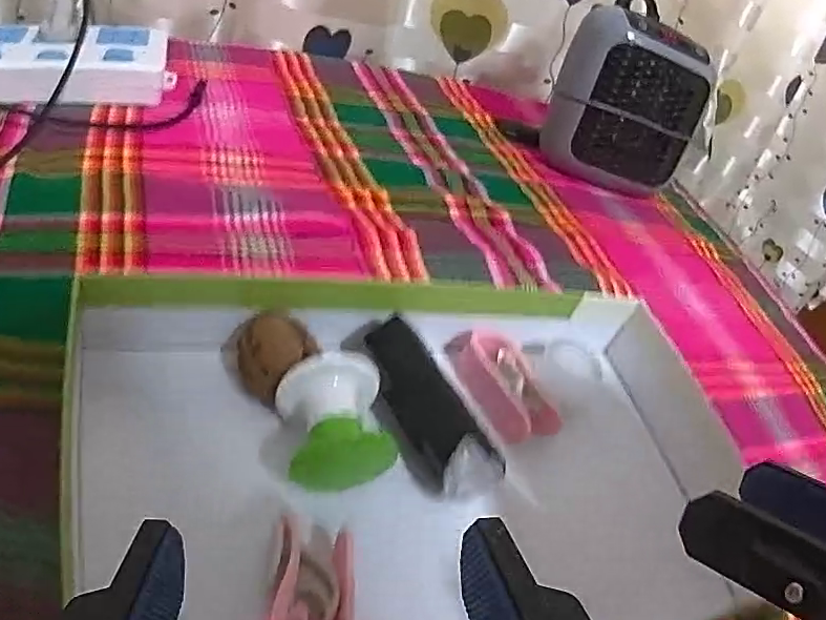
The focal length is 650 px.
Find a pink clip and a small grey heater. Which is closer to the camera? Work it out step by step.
Pink clip: pixel (492, 369), depth ~ 24.1 cm
Small grey heater: pixel (633, 89), depth ~ 37.5 cm
Depths: 24.1 < 37.5
Closer to the camera: pink clip
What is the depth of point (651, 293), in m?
0.352
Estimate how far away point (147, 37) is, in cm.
37.0
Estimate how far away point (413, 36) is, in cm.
52.3
